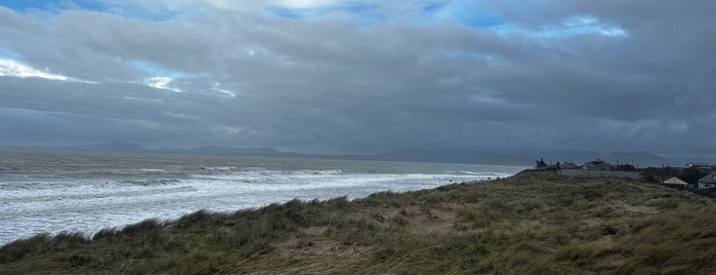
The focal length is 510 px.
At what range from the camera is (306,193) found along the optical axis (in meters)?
35.0

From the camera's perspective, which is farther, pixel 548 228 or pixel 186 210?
pixel 186 210

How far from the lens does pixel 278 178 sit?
188 ft

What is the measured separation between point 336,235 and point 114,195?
21.5m

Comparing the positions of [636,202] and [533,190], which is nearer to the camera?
[636,202]

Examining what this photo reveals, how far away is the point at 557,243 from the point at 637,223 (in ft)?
9.07

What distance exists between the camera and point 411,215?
1745 centimetres

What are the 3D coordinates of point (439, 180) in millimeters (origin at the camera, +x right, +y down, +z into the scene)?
(11300, 5862, 70312)

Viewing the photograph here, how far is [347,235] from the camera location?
10.9 metres

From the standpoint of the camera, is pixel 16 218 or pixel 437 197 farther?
pixel 437 197

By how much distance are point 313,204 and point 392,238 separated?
9694 millimetres

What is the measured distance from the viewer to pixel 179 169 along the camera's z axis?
223 feet

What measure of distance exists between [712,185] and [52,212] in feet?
201

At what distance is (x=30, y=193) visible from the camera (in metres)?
27.7

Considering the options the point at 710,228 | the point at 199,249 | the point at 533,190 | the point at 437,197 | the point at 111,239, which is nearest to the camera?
the point at 710,228

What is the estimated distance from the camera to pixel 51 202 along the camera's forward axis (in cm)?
2334

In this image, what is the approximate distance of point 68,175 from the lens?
147 ft

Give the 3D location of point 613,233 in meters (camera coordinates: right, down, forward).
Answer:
(5.06, 1.90, 10.11)

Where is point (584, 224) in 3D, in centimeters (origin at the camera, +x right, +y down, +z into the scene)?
(545, 208, 1227)

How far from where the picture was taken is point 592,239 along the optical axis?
909 centimetres

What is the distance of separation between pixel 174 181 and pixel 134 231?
31.6m

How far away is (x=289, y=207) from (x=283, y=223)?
406 cm

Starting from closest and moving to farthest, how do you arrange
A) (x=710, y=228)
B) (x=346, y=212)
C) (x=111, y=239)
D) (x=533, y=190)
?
(x=710, y=228)
(x=111, y=239)
(x=346, y=212)
(x=533, y=190)
